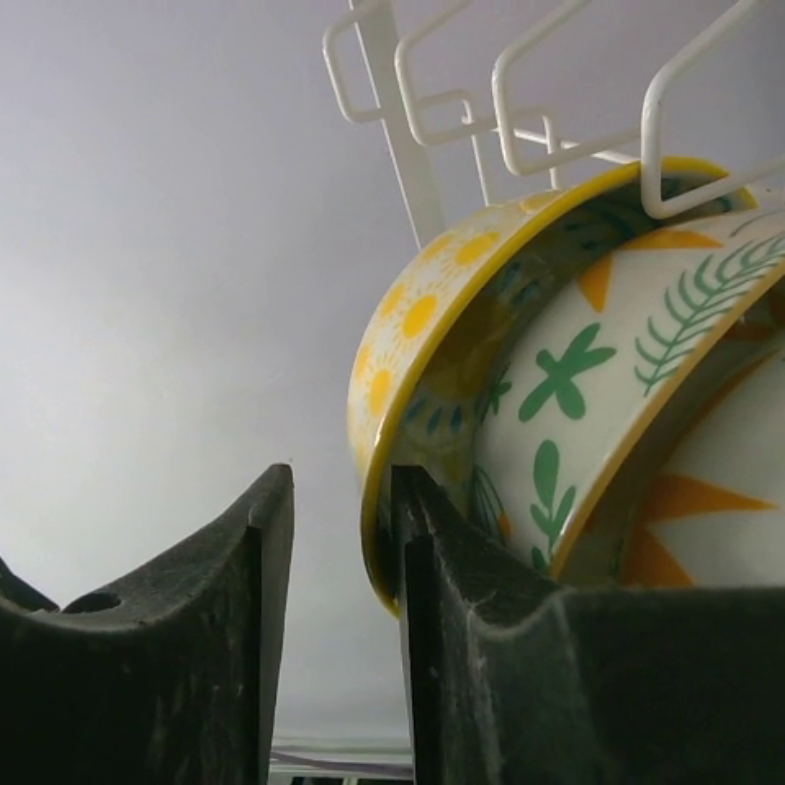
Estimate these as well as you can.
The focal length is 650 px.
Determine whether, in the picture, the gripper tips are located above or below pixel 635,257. below
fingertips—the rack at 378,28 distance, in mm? 138 millimetres
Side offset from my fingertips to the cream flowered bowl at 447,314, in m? 0.020 metres to the right
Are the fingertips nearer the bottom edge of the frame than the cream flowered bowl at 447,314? yes
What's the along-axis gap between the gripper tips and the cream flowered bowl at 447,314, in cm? 0.5 centimetres
